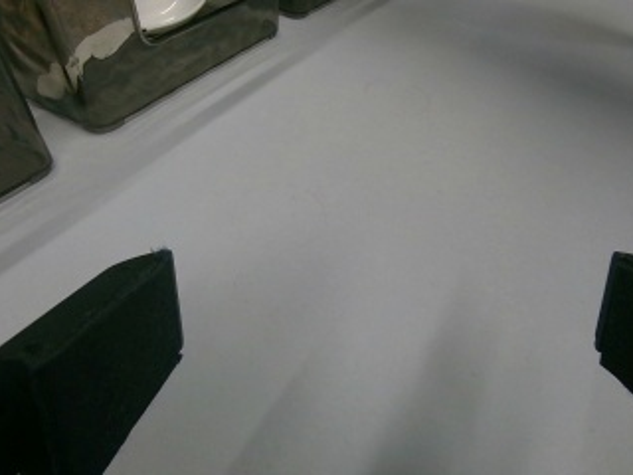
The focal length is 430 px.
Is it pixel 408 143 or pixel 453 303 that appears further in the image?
pixel 408 143

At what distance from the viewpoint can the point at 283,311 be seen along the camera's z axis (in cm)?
15.2

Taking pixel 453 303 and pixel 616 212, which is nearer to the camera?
pixel 453 303

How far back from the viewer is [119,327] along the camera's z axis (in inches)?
2.76

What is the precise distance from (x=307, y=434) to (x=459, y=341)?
6.1 cm

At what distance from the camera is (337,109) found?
23.8 centimetres

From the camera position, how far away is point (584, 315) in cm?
15.8

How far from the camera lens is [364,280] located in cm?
16.3

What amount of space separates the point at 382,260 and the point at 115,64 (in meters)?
0.146

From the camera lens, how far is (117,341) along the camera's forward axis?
0.230 feet

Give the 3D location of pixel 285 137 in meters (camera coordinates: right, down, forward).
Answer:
(-0.015, -0.051, 0.219)

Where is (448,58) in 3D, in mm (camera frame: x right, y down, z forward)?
(92, -124, 291)

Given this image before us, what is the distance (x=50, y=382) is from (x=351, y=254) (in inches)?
4.89

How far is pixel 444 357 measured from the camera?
0.471 feet

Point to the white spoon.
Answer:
(163,10)

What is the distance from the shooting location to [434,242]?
0.584 feet

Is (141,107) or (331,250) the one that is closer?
(331,250)

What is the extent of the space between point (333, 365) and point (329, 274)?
3.7 centimetres
